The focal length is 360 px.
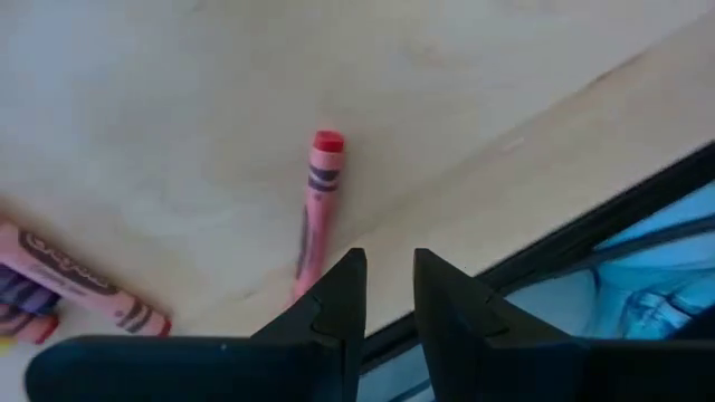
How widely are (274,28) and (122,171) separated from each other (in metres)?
0.055

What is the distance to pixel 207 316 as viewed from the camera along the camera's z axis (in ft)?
0.422

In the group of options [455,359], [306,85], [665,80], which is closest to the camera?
[455,359]

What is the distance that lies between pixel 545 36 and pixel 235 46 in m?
0.083

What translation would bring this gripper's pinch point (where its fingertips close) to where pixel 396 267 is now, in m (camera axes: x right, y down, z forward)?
(0.003, 0.005, 0.025)

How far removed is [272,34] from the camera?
8.6 centimetres

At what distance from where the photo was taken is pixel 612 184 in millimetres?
135

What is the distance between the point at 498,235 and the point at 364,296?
77mm

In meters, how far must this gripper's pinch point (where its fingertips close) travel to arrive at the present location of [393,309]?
0.044

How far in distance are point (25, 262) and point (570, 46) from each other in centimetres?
16.3

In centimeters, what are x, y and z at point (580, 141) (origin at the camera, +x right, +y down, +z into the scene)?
(7.5, -2.1, 12.2)

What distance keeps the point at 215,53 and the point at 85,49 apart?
0.090ft

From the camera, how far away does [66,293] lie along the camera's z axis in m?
0.104

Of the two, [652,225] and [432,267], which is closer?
[432,267]

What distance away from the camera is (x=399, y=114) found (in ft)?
0.340

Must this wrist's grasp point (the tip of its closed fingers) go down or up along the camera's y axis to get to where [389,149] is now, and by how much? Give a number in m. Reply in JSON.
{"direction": "up", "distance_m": 0.035}

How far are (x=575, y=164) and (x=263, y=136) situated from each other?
106mm

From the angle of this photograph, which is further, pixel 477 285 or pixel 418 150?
pixel 418 150

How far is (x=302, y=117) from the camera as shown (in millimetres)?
98

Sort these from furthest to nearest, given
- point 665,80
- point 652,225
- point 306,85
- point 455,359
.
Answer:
1. point 652,225
2. point 665,80
3. point 306,85
4. point 455,359

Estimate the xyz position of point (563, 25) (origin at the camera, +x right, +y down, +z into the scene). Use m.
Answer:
(0.057, -0.050, 0.099)

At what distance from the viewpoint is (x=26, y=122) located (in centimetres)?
8.5

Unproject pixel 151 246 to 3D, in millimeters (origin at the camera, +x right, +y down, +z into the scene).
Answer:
(-63, 13, 109)

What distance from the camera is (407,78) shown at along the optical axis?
0.324 ft

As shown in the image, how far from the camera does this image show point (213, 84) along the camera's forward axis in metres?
0.089

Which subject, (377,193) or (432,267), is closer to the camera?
(432,267)

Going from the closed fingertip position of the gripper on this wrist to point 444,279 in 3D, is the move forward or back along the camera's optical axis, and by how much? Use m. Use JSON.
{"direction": "back", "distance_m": 0.029}
